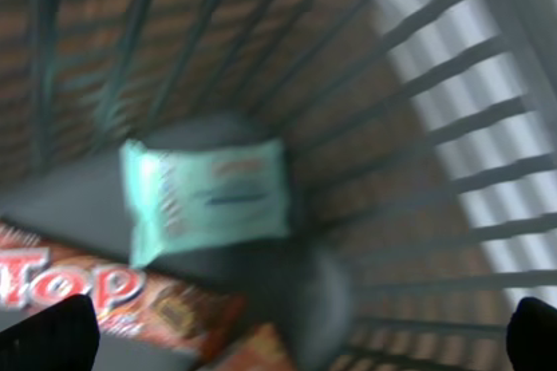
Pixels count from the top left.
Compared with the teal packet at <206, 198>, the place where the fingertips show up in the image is lower.
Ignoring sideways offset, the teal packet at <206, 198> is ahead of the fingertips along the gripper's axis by 22.8 cm.
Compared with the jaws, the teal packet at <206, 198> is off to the left.
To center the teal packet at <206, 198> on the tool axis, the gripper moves 7.4 cm to the left and 10.1 cm down.
